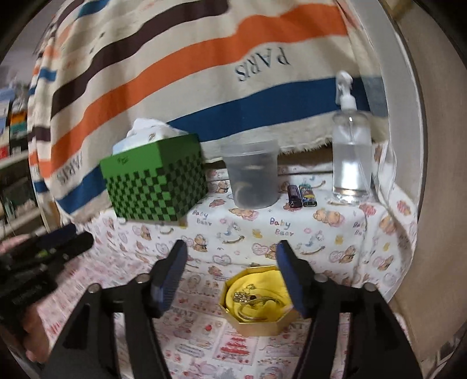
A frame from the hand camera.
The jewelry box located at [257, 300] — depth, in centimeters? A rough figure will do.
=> About 25 cm.
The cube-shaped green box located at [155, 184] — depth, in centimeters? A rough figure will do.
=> About 26 cm.
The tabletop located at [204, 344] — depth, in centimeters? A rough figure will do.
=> About 19 cm.
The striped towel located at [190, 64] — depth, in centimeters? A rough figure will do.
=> About 27 cm.
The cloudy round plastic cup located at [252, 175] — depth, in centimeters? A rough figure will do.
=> About 26 cm.
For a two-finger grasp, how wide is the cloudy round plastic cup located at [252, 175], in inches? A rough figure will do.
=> About 3 in.
